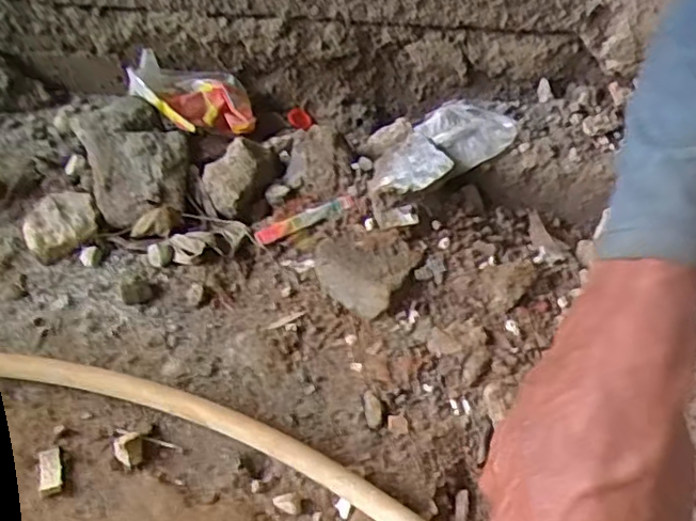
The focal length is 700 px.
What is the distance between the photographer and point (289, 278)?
629mm

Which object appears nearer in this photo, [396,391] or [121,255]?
[396,391]

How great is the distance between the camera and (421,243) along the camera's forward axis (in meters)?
0.637

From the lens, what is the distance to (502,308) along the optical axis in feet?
1.934

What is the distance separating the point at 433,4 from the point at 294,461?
1.509 ft

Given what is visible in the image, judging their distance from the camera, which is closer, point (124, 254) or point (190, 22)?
point (124, 254)

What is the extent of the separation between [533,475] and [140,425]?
1.143 feet

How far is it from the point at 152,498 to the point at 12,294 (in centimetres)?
24.6

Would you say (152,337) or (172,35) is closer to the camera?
(152,337)

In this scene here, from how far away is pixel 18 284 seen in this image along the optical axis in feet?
2.080

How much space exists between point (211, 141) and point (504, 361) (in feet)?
1.310

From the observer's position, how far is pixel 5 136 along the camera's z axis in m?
0.801

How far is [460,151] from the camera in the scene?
70.5 cm

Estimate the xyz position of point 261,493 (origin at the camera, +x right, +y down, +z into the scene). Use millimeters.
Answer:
(-64, 171, 512)

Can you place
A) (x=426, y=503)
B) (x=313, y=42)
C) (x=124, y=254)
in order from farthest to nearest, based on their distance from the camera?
(x=313, y=42) > (x=124, y=254) > (x=426, y=503)

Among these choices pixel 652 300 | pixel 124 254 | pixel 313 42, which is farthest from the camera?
pixel 313 42

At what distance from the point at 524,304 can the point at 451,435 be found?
0.437ft

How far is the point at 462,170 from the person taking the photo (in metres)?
0.701

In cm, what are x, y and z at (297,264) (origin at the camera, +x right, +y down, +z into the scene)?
(-4.6, 0.3, 63.6)

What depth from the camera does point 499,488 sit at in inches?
12.36

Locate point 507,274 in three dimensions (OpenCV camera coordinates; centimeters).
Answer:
(13.9, 1.3, 60.6)

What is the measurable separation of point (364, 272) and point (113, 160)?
281 millimetres

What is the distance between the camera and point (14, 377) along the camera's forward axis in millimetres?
551
